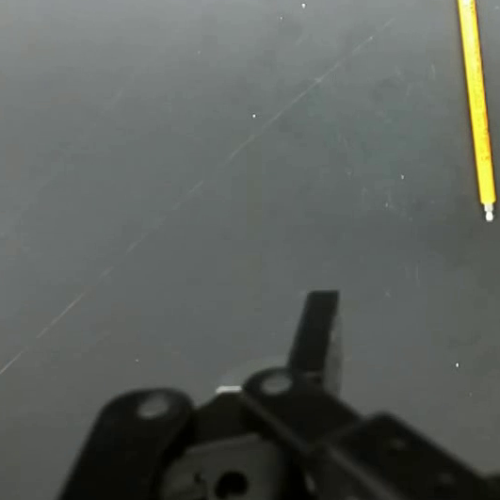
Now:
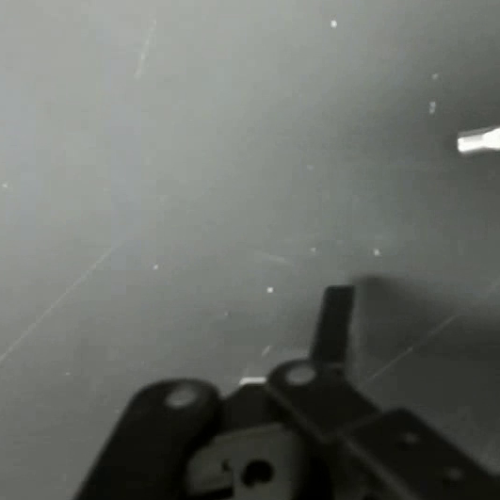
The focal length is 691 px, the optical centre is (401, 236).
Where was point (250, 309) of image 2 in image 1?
[292, 16]
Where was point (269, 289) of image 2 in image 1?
[302, 6]
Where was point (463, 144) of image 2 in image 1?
out of view
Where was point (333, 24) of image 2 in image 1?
out of view
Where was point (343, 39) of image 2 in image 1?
out of view
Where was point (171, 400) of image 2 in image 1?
on the gripper
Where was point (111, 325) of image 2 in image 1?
[222, 25]
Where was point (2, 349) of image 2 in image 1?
[165, 39]
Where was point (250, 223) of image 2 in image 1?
out of view
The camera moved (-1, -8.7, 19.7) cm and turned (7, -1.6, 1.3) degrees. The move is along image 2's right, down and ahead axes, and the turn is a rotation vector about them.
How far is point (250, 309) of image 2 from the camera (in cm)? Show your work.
Match in image 1: (292, 16)
Lens distortion: small
With the camera's turn undone = (292, 16) rotated by (-7, 1.6, -1.3) degrees = (311, 109)
Shift in y = 109 - 309 = -200 px
Pixels from centre = 109 - 236 = -127 px
Depth = (focal length × move down - pixels from centre × move ahead) / shift = (691 × (-8.7) - (-127) × 19.7) / (-200) = (-6011.7 - (-2501.9)) / (-200) = -3509.8 / (-200) = 17.5 cm
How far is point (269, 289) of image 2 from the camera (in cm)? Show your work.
Match in image 1: (302, 6)
Lens distortion: small
With the camera's turn undone = (302, 6) rotated by (-7, 1.6, -1.3) degrees = (320, 99)
Shift in y = 99 - 289 = -190 px
Pixels from centre = 99 - 236 = -137 px
Depth = (focal length × move down - pixels from centre × move ahead) / shift = (691 × (-8.7) - (-137) × 19.7) / (-190) = (-6011.7 - (-2698.9)) / (-190) = -3312.8 / (-190) = 17.4 cm
